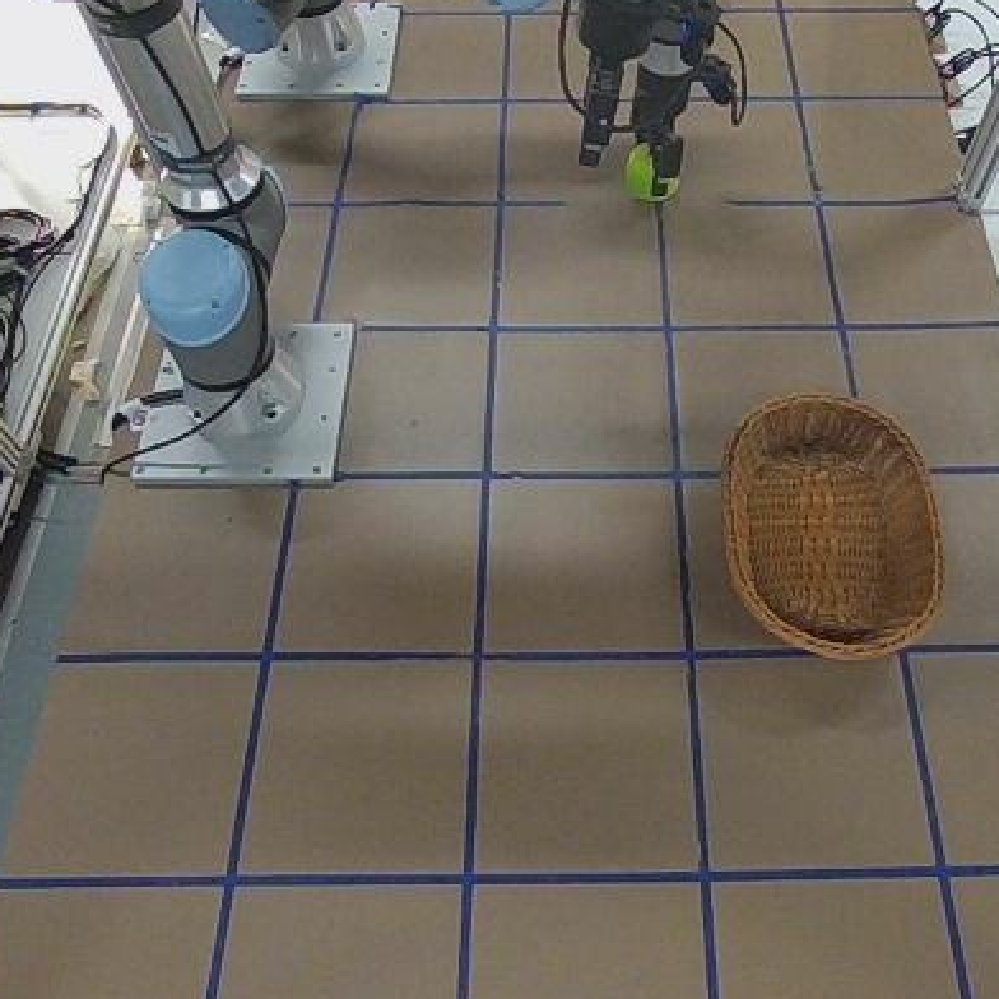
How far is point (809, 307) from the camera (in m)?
1.316
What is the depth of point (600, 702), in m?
1.037
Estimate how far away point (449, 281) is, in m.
1.348
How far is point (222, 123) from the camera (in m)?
1.013
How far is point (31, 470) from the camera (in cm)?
201.8
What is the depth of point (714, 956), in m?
0.910
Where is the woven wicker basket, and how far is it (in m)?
(834, 518), 1.129 m
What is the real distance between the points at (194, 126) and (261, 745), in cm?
66.0
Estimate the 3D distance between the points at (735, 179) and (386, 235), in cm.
54.0
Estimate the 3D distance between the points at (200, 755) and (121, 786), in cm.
8.5
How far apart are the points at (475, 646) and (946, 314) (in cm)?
79.8
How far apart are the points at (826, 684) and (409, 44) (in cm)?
128.2
